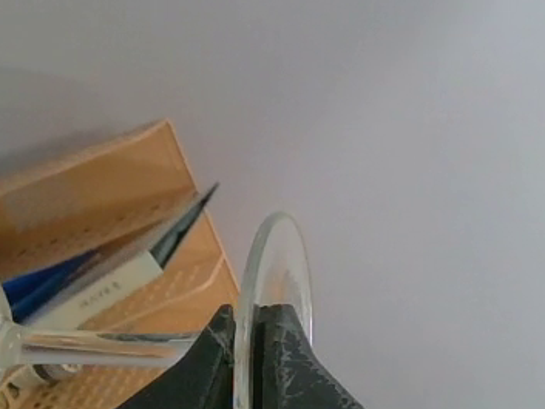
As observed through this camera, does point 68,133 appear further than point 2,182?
Yes

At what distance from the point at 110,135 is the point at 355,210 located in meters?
0.312

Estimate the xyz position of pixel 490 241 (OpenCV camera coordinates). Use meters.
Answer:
(0.260, 0.044, 0.781)

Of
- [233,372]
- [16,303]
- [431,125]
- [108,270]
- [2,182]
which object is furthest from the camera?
[431,125]

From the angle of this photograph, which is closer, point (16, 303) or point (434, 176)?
point (16, 303)

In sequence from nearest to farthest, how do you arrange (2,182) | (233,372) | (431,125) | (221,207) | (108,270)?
1. (233,372)
2. (108,270)
3. (2,182)
4. (431,125)
5. (221,207)

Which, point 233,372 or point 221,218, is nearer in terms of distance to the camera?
point 233,372

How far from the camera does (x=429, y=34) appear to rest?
72.3 cm

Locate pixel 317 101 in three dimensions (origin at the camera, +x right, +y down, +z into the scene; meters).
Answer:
(0.052, -0.119, 0.764)

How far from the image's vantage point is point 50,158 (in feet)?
2.737

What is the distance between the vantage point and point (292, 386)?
97mm

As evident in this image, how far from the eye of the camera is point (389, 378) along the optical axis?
857 millimetres

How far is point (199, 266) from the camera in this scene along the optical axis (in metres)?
0.736

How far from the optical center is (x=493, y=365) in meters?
0.828

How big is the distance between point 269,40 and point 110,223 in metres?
0.269

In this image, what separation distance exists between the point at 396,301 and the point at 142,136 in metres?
0.374

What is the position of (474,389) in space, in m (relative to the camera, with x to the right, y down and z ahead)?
(0.260, 0.238, 0.842)

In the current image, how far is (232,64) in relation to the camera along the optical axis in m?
0.766

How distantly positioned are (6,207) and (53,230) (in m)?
0.056

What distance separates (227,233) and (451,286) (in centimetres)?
28.3

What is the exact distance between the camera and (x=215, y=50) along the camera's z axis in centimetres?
76.4

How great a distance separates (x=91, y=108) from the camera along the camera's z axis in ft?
2.649

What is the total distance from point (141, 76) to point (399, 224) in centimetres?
35.3
